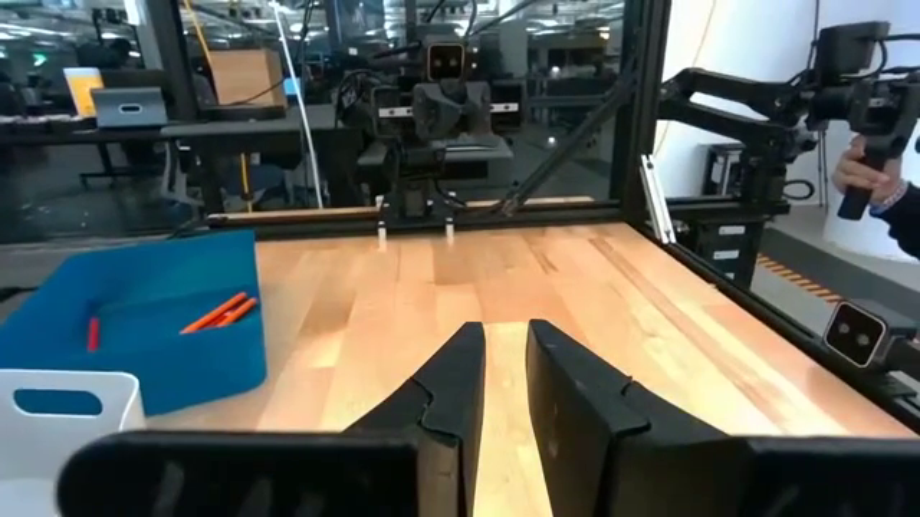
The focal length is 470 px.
**how do i move the hand so it points straight at the white bin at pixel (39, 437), left/right and up/down
No need to be exact.**
You point straight at the white bin after moving 0.29 m left and 0.16 m down.

**What's the camera depth reading for the white bin? No need to be exact.**
The camera is separated from the white bin by 0.31 m.

